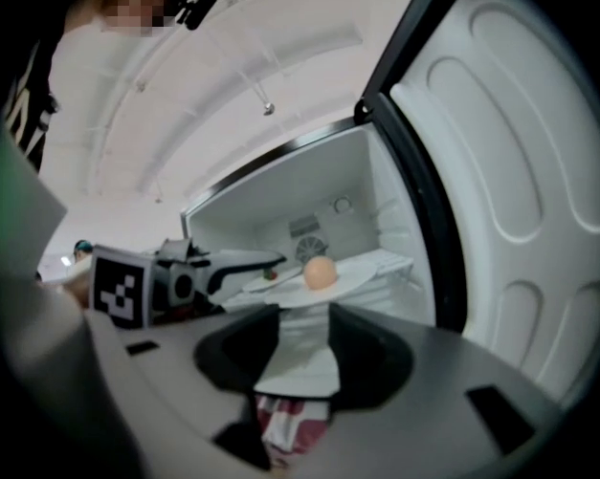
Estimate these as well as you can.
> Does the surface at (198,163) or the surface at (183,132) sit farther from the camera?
The surface at (198,163)
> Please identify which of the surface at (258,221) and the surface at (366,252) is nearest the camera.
The surface at (366,252)
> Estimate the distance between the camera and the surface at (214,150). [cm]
About 242.9 cm
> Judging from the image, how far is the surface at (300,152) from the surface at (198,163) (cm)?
About 356.6 cm
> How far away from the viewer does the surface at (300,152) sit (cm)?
About 18.3 cm
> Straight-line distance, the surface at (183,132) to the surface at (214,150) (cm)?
About 74.6 cm
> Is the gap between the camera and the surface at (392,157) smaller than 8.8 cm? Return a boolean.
False
